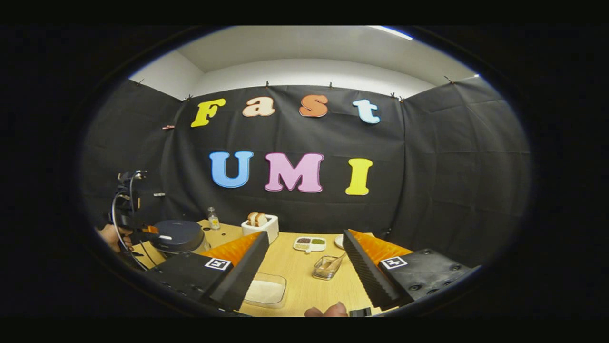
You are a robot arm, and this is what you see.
How far does point (376, 198) lie from the point of view of this shot? Write numbers in words.
Thirty-three inches
Tell me how far into the scene point (389, 107) sits, measured from the camera. Write numbers in words.
Thirty inches
Depth of point (202, 107) from the viewer? Write numbers in words.
Twenty-eight inches
What's the spatial distance between point (207, 191) and point (378, 149)? Write numbers in words.
Forty-eight inches
Depth reading at point (207, 191)? Write numbers in words.
Thirty-four inches
